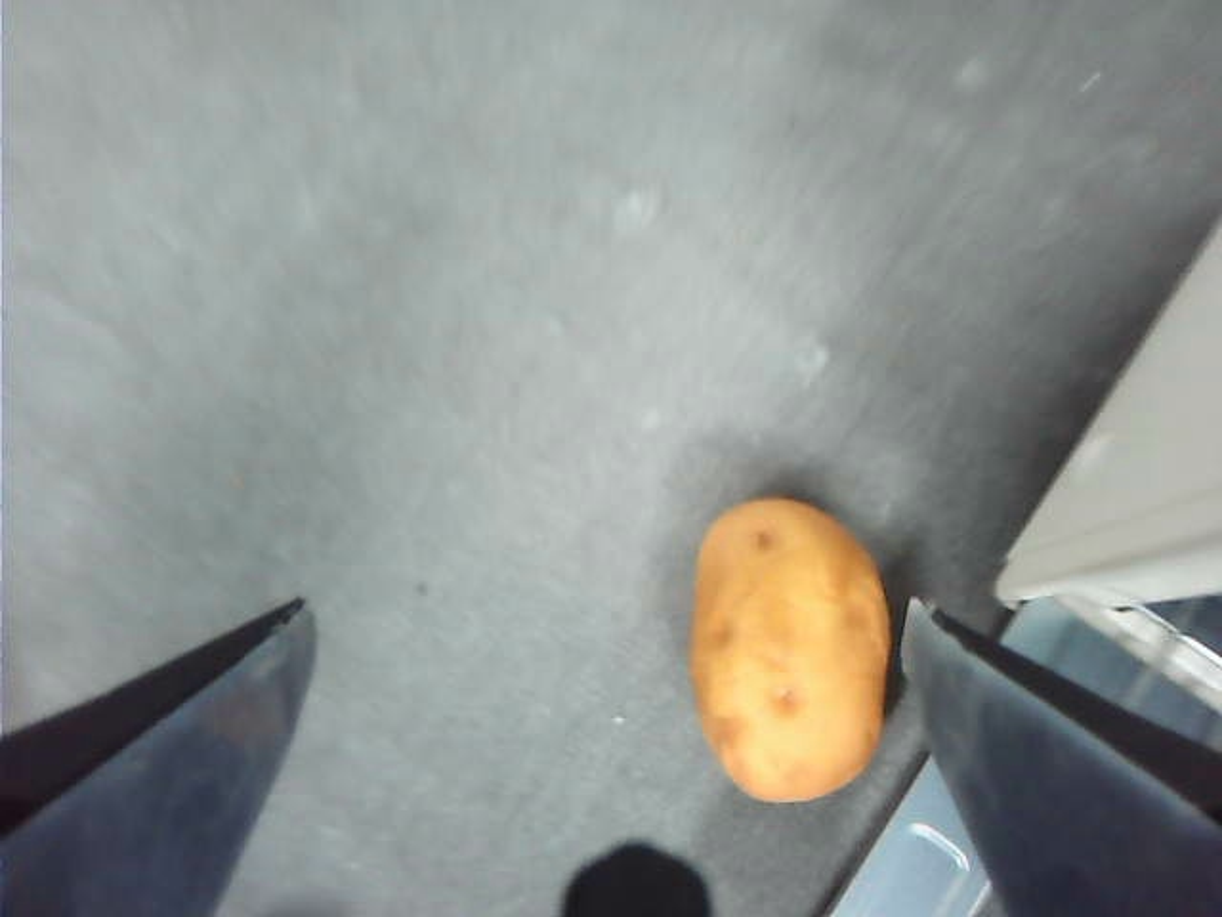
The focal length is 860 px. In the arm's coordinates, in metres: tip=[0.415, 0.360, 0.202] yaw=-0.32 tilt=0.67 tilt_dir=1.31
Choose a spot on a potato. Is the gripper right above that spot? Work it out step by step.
Potato: at (789, 648)
Spot straight below the gripper: (643, 676)
Error right in the image ≈ 0.043 m
Error up in the image ≈ 0.006 m
Image right, in the arm's axes = (cos(yaw), sin(yaw)) = (cos(-0.32), sin(-0.32)) = (0.949, -0.315)
Image up, in the arm's axes = (-sin(yaw), cos(yaw)) = (0.315, 0.949)
Move = error right × image right + error up × image up = 0.043 × (0.949, -0.315) + 0.006 × (0.315, 0.949) = (0.043, -0.008) m
New position = tip + move = (0.415, 0.360) + (0.043, -0.008) = (0.458, 0.352) m
Distance to move = √(0.043² + (-0.008)²) = 0.044 m
Lined up (within 0.02 m)? 0.044 ≥ 0.02, so no
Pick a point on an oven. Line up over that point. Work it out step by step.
Oven: at (1125, 488)
Spot straight below the gripper: (643, 676)
Error right in the image ≈ 0.123 m
Error up in the image ≈ 0.043 m
Image right, in the arm's axes = (cos(yaw), sin(yaw)) = (cos(-0.32), sin(-0.32)) = (0.949, -0.315)
Image up, in the arm's axes = (-sin(yaw), cos(yaw)) = (0.315, 0.949)
Move = error right × image right + error up × image up = 0.123 × (0.949, -0.315) + 0.043 × (0.315, 0.949) = (0.130, 0.002) m
New position = tip + move = (0.415, 0.360) + (0.130, 0.002) = (0.545, 0.362) m
Distance to move = √(0.130² + 0.002²) = 0.130 m
Lined up to begin with (within 0.02 m)? 0.130 ≥ 0.02, so no
